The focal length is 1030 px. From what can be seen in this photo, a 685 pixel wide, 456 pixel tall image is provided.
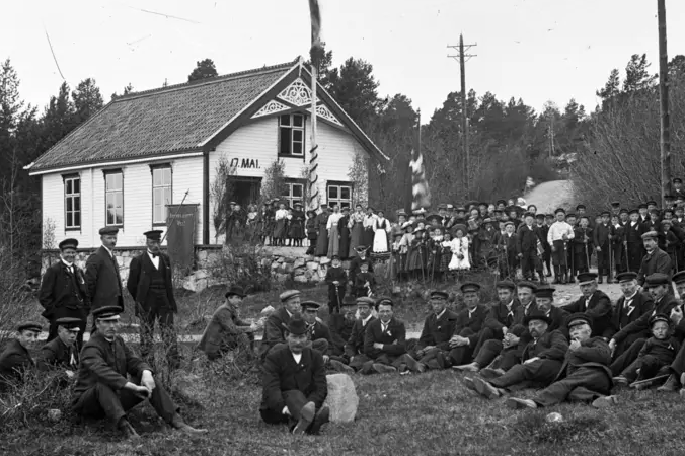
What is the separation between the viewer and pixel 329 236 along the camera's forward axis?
91.9ft

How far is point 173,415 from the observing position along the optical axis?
35.5 ft

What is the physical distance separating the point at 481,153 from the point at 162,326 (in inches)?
1978

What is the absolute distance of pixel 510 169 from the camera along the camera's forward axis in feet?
207

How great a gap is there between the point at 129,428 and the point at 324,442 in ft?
6.30

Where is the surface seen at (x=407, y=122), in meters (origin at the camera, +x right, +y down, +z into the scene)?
(4.45, -7.19, 69.71)

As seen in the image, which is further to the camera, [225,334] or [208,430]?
[225,334]

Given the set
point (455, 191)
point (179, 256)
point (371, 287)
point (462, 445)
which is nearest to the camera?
point (462, 445)

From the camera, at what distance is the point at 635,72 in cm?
6608

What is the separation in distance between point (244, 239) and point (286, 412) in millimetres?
18245

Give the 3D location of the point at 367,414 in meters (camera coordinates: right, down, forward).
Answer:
(0.28, 2.08, 11.46)

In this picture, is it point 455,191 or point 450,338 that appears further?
point 455,191

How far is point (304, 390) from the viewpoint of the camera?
11.0 meters

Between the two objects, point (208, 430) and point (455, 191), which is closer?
point (208, 430)

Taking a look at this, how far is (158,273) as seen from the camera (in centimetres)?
1451

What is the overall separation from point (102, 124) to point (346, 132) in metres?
10.8

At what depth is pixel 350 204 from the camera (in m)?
35.0

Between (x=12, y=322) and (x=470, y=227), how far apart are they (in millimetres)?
10472

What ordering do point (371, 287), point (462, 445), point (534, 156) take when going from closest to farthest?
point (462, 445) → point (371, 287) → point (534, 156)

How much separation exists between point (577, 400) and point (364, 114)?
157 ft

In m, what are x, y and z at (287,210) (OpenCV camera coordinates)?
(-1.63, -0.53, 30.91)

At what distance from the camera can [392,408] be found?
38.5ft

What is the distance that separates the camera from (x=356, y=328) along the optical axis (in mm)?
15999
